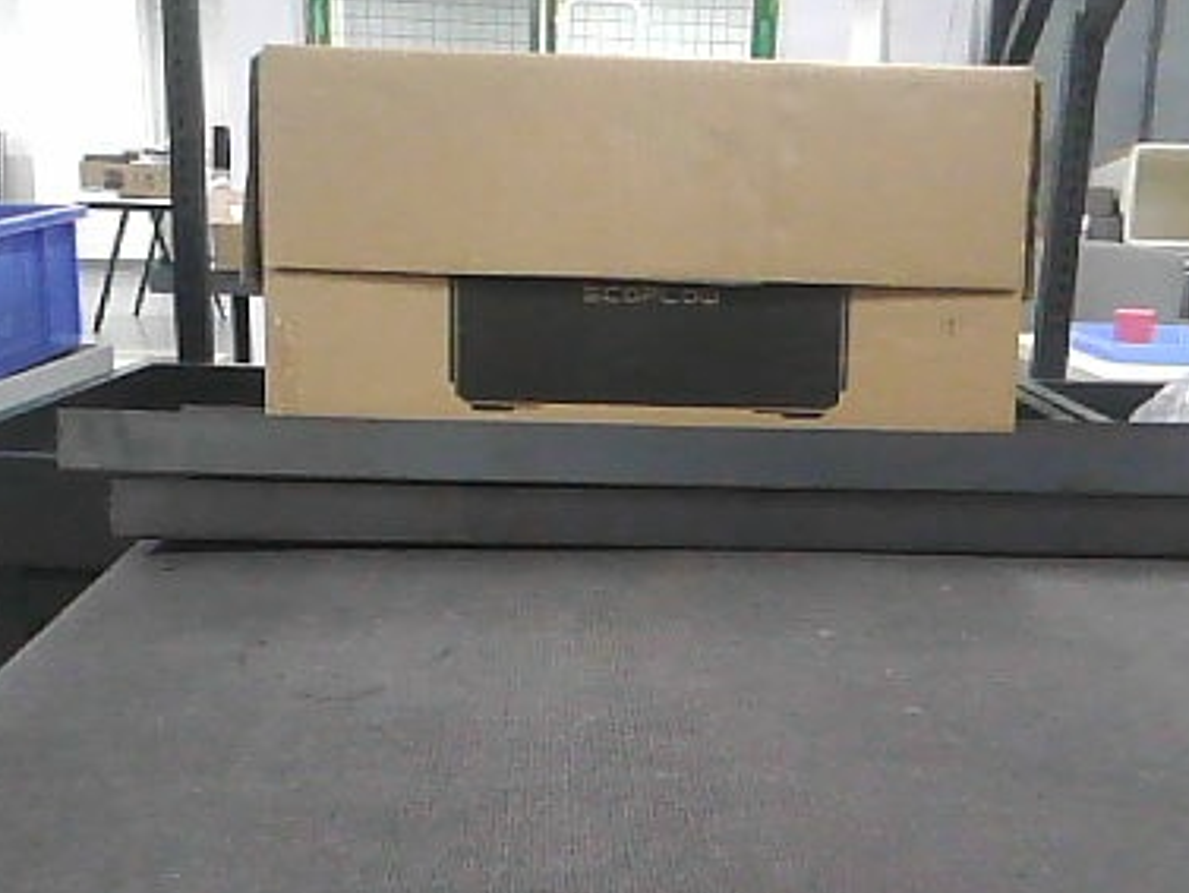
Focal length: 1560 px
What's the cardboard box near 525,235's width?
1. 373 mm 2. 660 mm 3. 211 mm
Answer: 3
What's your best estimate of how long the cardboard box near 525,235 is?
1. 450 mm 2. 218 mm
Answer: 1
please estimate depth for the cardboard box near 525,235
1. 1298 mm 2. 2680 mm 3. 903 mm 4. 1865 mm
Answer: 3
